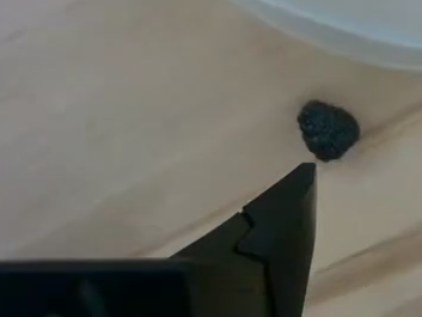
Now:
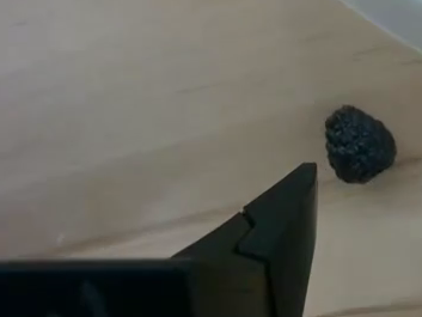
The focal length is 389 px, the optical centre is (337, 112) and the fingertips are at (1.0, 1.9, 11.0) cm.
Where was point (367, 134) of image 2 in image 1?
[333, 123]
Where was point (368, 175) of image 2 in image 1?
[341, 152]
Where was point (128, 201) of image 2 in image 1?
[148, 217]
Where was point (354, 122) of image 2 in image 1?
[321, 115]
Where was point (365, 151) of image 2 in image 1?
[335, 136]
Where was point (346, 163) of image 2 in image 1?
[322, 148]
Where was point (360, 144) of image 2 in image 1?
[330, 131]
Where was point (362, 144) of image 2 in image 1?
[331, 131]
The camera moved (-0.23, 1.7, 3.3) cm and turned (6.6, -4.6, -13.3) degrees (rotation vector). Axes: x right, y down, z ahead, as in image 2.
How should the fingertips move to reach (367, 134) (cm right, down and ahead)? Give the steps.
Same point in image 1: (333, 123)
Lens distortion: small
Without the rotation = (333, 123) rotated by (-6.6, 4.6, 13.3) degrees = (356, 170)
Parallax in y = 170 − 134 = 36 px
Pixels from centre = 170 − 112 = 58 px
Depth = (focal length × move down − pixels from centre × move ahead) ÷ parallax = (389 × 1.7 − 58 × 3.3) ÷ 36 = (661.3 − 191.4) ÷ 36 = 469.9 ÷ 36 = 13.1 cm
Right of the camera = (x − centre x) × depth ÷ focal length = (367 − 337) × 13.1 ÷ 389 = 1.0 cm
Down from the camera = (y − centre y) × depth ÷ focal length = (134 − 112) × 13.1 ÷ 389 = 0.7 cm
Offset = (right, down, depth) − fingertips = (1.0, 0.7, 13.1) − (1.0, 1.9, 11.0) = (0.0, -1.2, 2.1) cm
Is that point where the fingertips would close? no
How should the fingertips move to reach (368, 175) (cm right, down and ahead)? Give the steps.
Same point in image 1: (341, 152)
Lens distortion: small
Without the rotation = (341, 152) rotated by (-6.6, 4.6, 13.3) degrees = (358, 201)
Parallax in y = 201 − 175 = 26 px
Pixels from centre = 201 − 112 = 89 px
Depth = (focal length × move down − pixels from centre × move ahead) ÷ parallax = (389 × 1.7 − 89 × 3.3) ÷ 26 = (661.3 − 293.7) ÷ 26 = 367.6 ÷ 26 = 14.1 cm
Right of the camera = (x − centre x) × depth ÷ focal length = (368 − 337) × 14.1 ÷ 389 = 1.1 cm
Down from the camera = (y − centre y) × depth ÷ focal length = (175 − 112) × 14.1 ÷ 389 = 2.3 cm
Offset = (right, down, depth) − fingertips = (1.1, 2.3, 14.1) − (1.0, 1.9, 11.0) = (0.1, 0.4, 3.1) cm
Is that point where the fingertips would close? no
